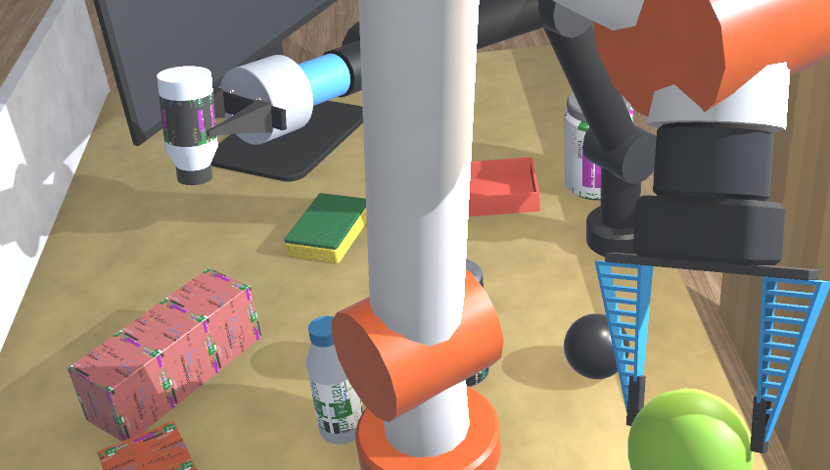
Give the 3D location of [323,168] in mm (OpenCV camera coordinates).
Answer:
(-130, -94, 1480)

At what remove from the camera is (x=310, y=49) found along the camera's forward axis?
336.8 centimetres

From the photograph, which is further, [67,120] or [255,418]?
[67,120]

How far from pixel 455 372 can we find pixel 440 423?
2.56 inches

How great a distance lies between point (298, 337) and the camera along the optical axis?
3.859 ft

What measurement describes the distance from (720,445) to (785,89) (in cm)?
20.9

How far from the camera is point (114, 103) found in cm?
171.8

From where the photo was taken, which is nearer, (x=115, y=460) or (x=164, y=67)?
(x=115, y=460)

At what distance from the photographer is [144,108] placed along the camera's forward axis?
4.138ft

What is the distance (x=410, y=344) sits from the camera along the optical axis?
2.869 feet

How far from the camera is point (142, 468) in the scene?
0.994 meters

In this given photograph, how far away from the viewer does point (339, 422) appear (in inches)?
40.00

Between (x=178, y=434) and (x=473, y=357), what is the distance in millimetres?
321

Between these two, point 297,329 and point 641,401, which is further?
point 297,329

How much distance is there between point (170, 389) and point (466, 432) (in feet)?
1.055

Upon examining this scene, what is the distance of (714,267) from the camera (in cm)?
62.2

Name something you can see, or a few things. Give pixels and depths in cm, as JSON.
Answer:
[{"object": "ball", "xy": [591, 347], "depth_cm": 103.7}, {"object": "box", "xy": [165, 354], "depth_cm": 106.6}]

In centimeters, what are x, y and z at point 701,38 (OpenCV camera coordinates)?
(15.7, -10.8, 57.4)
